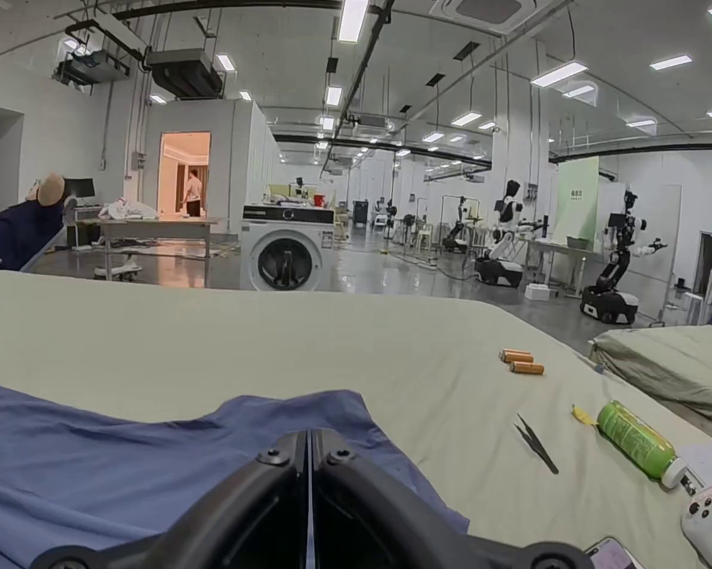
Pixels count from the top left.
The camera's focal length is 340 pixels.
Depth-wise, pixel 115,510 or pixel 433,65: which comes first?
pixel 115,510
Checking: how far is pixel 94,510 from my camera right now? Use cm.
21
Check whether the distance from the camera to pixel 154,226 is below 340 cm. True or false?
true
